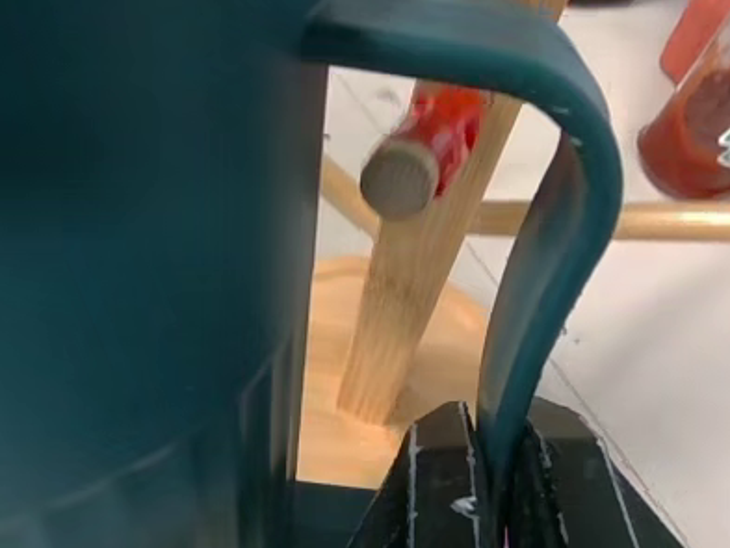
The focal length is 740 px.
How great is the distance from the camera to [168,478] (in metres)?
0.072

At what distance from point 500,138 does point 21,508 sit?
4.54 inches

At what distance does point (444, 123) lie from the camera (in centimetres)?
11.8

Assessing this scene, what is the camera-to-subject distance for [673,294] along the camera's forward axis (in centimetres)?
32.9

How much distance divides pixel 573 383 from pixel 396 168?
8.14 inches

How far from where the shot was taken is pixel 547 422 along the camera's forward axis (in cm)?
7.8

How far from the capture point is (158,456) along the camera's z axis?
0.231 ft

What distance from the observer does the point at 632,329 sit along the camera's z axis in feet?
1.034

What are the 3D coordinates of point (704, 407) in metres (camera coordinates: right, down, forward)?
(0.145, 0.057, 0.299)

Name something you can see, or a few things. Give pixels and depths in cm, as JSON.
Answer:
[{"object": "red-tipped peg", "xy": [426, 149], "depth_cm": 11.4}]

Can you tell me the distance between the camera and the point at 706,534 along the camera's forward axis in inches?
10.61

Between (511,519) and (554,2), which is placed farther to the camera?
(554,2)

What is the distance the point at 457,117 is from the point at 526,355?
0.057 m

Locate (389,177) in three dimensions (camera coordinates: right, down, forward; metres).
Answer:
(0.004, -0.015, 0.116)

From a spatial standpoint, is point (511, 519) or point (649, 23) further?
point (649, 23)

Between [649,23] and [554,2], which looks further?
[649,23]

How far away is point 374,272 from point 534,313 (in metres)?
0.128

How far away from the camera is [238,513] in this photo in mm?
82
